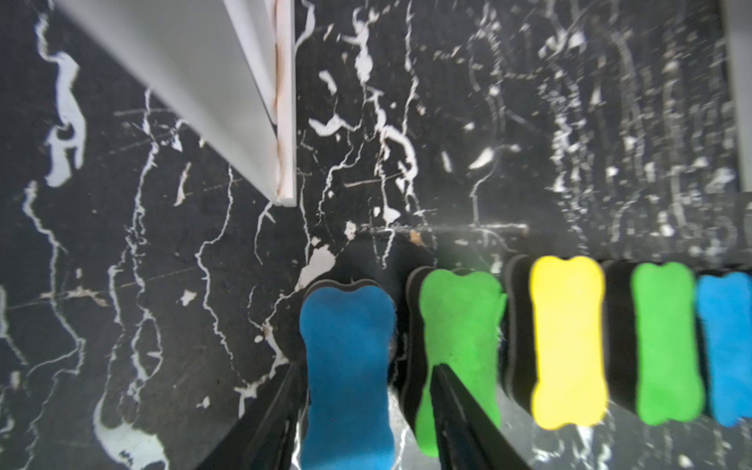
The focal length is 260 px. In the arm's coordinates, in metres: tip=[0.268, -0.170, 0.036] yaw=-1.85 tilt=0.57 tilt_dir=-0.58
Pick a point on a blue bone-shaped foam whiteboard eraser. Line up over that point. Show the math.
Blue bone-shaped foam whiteboard eraser: at (346, 325)
Spot straight below the gripper: (365, 370)
Gap right in the picture ≈ -0.008 m
Gap up in the picture ≈ 0.016 m
Picture right, in the arm's axes = (cos(yaw), sin(yaw)) = (cos(-1.85), sin(-1.85)) = (-0.276, -0.961)
Picture up, in the arm's axes = (-sin(yaw), cos(yaw)) = (0.961, -0.276)
Move = gap right × picture right + gap up × picture up = -0.008 × (-0.276, -0.961) + 0.016 × (0.961, -0.276) = (0.018, 0.003) m
Goal = tip + move = (0.268, -0.170) + (0.018, 0.003) = (0.286, -0.167) m
Distance to move = √(0.018² + 0.003²) = 0.018 m
Already lined up (within 0.02 m)? 0.018 < 0.02, so yes
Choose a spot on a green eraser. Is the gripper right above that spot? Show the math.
Green eraser: at (460, 325)
Spot straight below the gripper: (365, 370)
Gap right in the picture ≈ 0.040 m
Gap up in the picture ≈ 0.013 m
Picture right, in the arm's axes = (cos(yaw), sin(yaw)) = (cos(-1.85), sin(-1.85)) = (-0.276, -0.961)
Picture up, in the arm's axes = (-sin(yaw), cos(yaw)) = (0.961, -0.276)
Move = gap right × picture right + gap up × picture up = 0.040 × (-0.276, -0.961) + 0.013 × (0.961, -0.276) = (0.001, -0.042) m
Goal = tip + move = (0.268, -0.170) + (0.001, -0.042) = (0.269, -0.212) m
Distance to move = √(0.001² + (-0.042)²) = 0.042 m
Lined up (within 0.02 m)? 0.042 ≥ 0.02, so no
